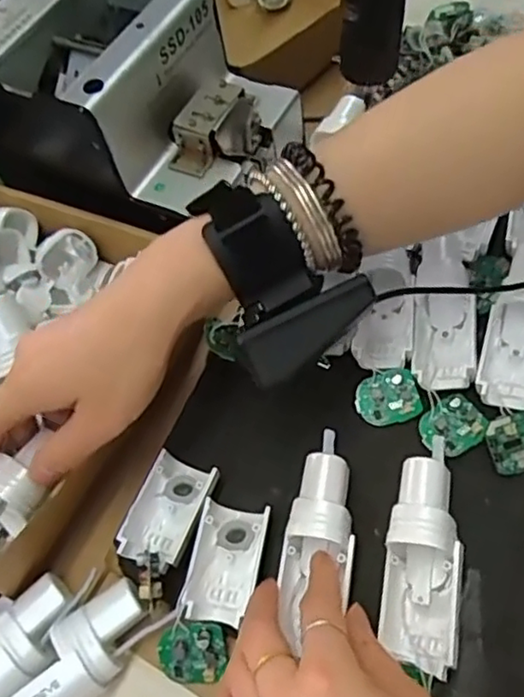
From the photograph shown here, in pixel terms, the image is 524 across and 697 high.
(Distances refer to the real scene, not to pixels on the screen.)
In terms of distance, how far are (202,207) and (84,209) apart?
0.14 metres

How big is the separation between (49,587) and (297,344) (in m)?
0.18

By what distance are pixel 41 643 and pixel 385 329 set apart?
0.820 ft

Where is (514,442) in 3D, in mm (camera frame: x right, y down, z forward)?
(132, 49, 338)

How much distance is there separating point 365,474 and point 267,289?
12.5 cm

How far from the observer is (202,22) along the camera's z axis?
384 millimetres

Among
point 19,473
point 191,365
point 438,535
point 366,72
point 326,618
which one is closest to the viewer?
point 326,618

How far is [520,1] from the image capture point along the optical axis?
1.830 feet

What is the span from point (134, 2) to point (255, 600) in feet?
1.25

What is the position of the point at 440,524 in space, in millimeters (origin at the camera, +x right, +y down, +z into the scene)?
(81, 80, 294)

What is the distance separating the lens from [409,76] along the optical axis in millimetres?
467

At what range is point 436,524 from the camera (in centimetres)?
29.4

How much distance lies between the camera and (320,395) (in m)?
0.37

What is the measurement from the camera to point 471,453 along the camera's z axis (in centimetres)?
34.2

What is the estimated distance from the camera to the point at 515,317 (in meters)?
0.36

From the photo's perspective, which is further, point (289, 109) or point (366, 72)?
point (289, 109)

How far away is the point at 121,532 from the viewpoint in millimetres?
332

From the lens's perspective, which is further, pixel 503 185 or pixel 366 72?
pixel 366 72

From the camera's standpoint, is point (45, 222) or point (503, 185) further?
point (45, 222)

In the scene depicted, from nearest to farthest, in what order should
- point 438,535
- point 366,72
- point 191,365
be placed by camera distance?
point 438,535 < point 366,72 < point 191,365

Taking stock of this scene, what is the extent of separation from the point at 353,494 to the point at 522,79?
0.22 m

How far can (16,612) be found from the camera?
0.32 metres

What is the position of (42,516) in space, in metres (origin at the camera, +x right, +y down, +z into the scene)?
(-0.115, 0.088, 0.333)
